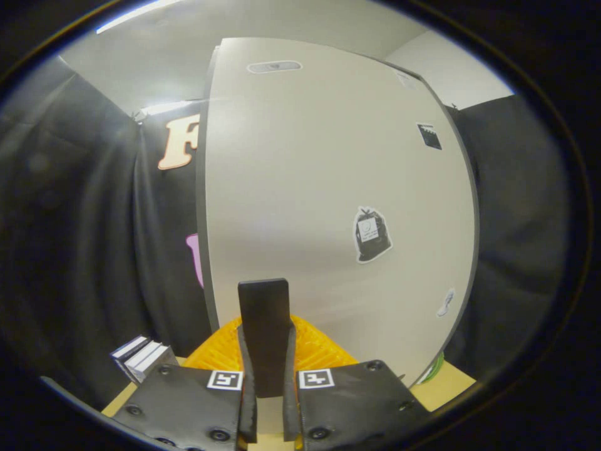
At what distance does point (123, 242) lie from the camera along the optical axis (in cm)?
57.4

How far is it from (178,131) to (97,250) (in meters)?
0.650

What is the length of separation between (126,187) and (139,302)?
55.3 cm

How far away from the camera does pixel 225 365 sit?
0.232 feet

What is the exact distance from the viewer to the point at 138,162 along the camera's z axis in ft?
2.125

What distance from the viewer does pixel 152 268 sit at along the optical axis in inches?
24.72

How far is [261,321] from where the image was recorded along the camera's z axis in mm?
114

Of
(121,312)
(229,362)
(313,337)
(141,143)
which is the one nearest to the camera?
(229,362)

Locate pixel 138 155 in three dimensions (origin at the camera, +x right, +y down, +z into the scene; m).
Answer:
(-0.701, -0.379, 0.651)

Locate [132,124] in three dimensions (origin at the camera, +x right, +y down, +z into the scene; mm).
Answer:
(-747, -562, 593)

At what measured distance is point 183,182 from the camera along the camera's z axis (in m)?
0.671

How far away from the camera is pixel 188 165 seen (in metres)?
0.674

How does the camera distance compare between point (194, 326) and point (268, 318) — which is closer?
point (268, 318)

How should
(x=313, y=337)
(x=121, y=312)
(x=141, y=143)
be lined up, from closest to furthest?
(x=313, y=337), (x=121, y=312), (x=141, y=143)

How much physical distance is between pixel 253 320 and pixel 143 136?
1037 mm

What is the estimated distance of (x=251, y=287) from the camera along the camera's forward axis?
0.386ft

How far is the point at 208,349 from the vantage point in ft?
0.271

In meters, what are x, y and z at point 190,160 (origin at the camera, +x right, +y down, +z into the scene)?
(-0.416, -0.295, 0.673)

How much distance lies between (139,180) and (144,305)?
0.609 meters

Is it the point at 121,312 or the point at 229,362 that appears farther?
the point at 121,312

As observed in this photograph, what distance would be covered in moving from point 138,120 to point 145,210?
55.7cm

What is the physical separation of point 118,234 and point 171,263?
0.880 ft

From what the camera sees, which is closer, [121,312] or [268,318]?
[268,318]
